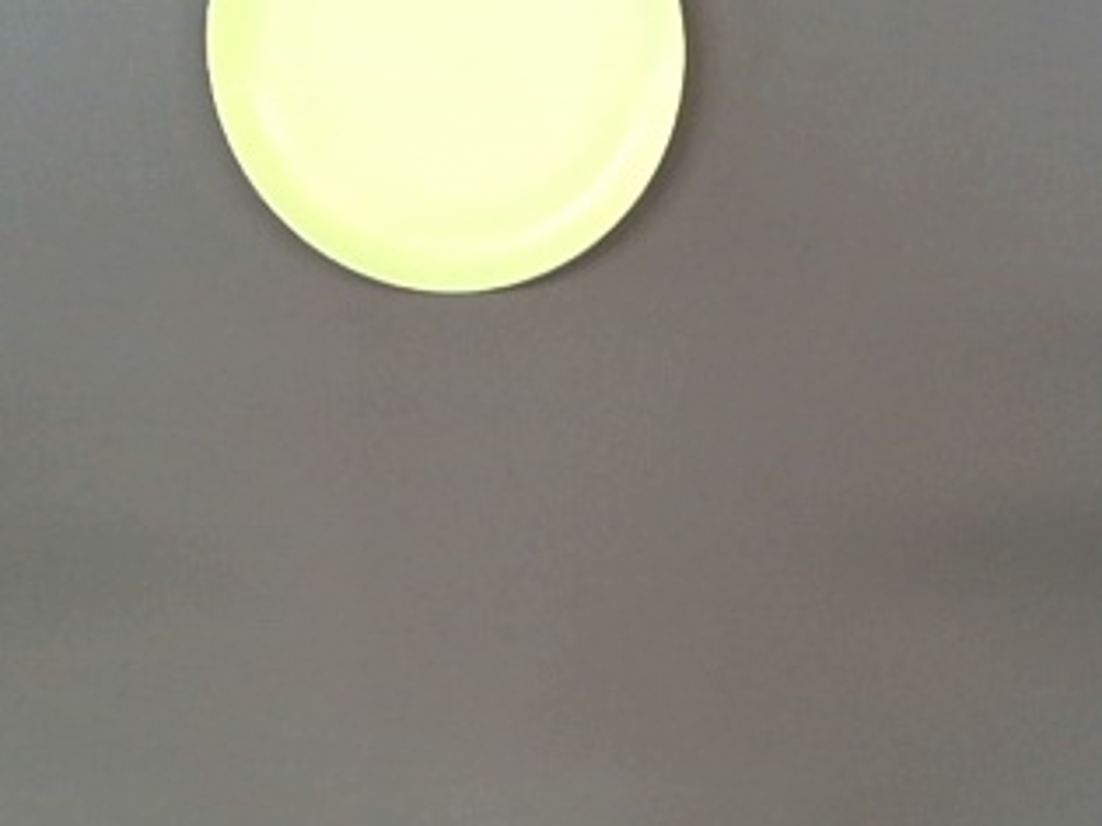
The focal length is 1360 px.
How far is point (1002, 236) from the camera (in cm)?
55.3
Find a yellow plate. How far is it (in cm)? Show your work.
Pixel: (446, 12)
Opposite edges: (208, 43), (683, 43)
Size in pixels = 683 - 208 = 475 px
Physical size ≈ 18.6 cm
Distance = focal length * physical size / size in pixels = 1360 * 18.6 / 475 = 53.3 cm
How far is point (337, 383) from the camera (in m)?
0.582
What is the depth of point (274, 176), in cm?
54.8
